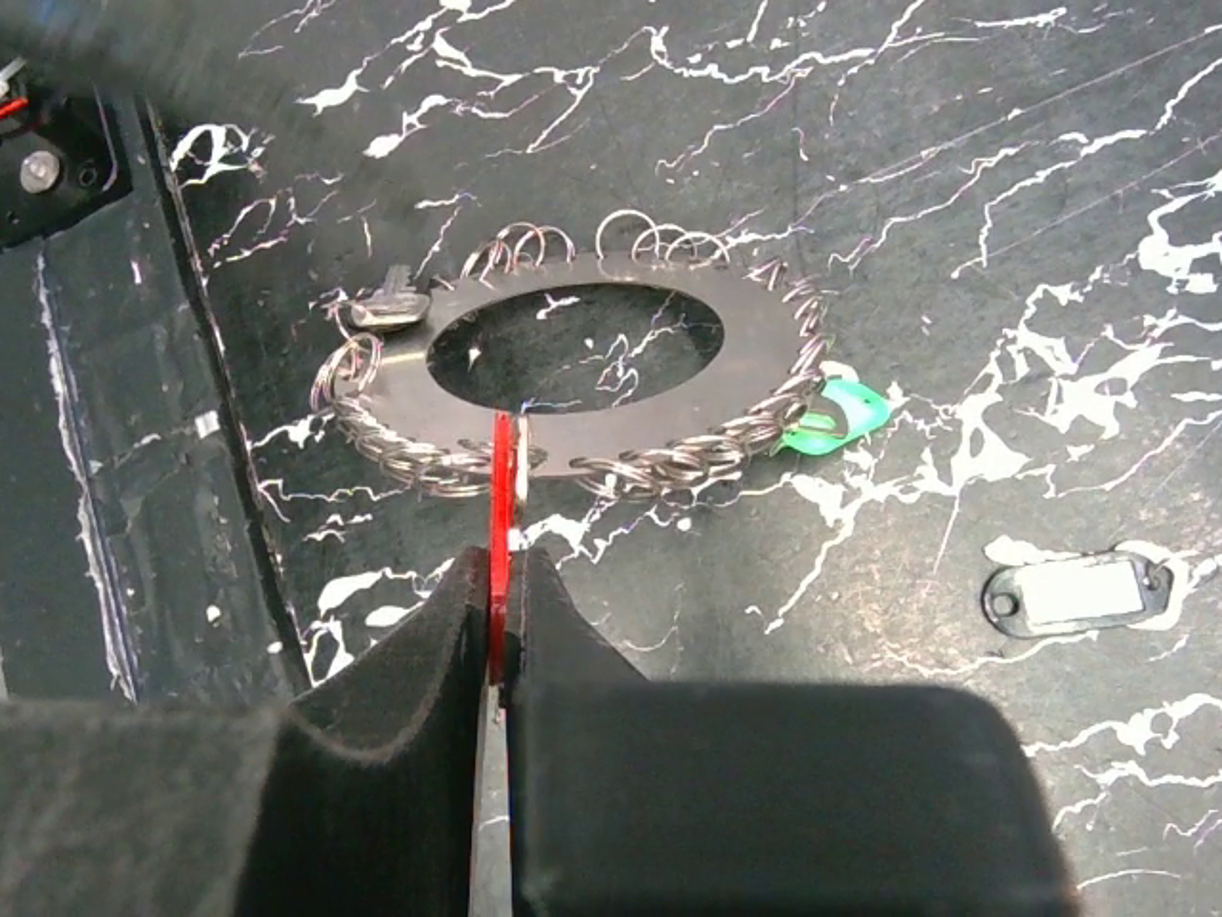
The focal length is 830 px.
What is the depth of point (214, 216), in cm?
34.3
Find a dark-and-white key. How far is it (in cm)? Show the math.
Location: (1077, 593)
Opposite edges: (1070, 558), (1082, 631)
Size in pixels = sqrt((1082 - 1070)^2 + (631 - 558)^2) = 74 px
Real size: about 2.2 cm
Distance = focal length * real size / size in pixels = 830 * 2.2 / 74 = 24.7 cm
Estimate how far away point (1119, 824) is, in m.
0.234
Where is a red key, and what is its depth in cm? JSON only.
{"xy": [505, 495], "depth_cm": 14.1}
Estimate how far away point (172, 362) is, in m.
0.338
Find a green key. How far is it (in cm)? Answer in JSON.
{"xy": [837, 417], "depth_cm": 26.7}
